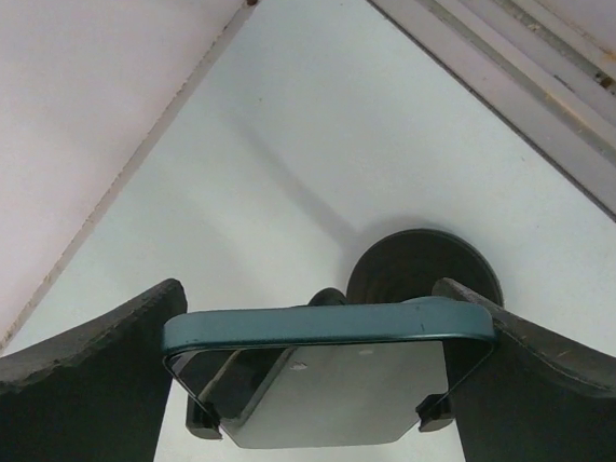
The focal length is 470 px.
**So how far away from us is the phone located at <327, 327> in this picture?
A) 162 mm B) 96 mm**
B

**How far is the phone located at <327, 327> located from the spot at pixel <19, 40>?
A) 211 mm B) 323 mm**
B

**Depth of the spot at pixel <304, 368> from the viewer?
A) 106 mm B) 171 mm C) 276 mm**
A

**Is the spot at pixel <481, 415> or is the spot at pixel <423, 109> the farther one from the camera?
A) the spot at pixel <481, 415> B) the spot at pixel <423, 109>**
B

